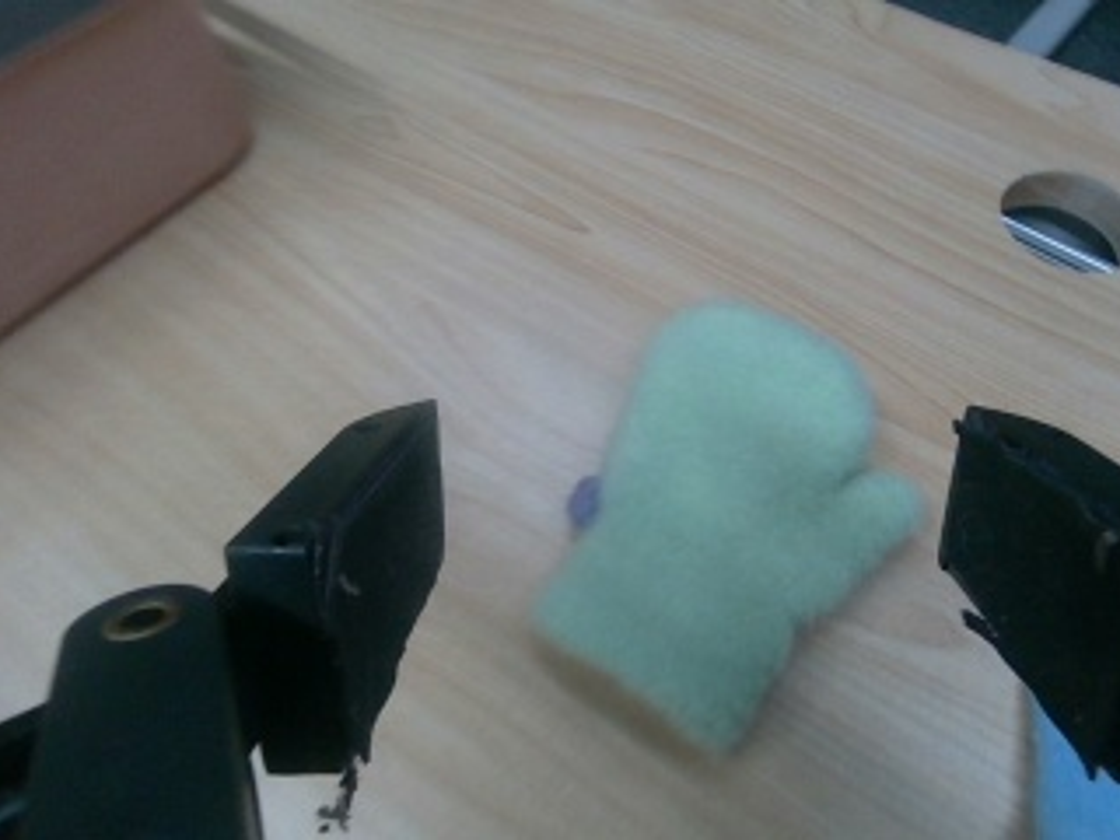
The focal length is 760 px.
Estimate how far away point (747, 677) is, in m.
0.176
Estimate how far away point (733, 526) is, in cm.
19.3
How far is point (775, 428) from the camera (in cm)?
20.3
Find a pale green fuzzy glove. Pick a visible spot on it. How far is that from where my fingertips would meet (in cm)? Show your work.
Where the fingertips would meet: pixel (678, 463), depth ≈ 11.2 cm
Pale green fuzzy glove: pixel (750, 519), depth ≈ 19.4 cm
Ahead = object depth - fingertip depth = 19.4 - 11.2 = 8.2 cm
Right of the fingertips ≈ 2.5 cm
Down from the fingertips ≈ 1.9 cm
Total distance = sqrt(ahead^2 + right^2 + down^2) = sqrt(8.2^2 + 2.5^2 + 1.9^2) = 8.8 cm
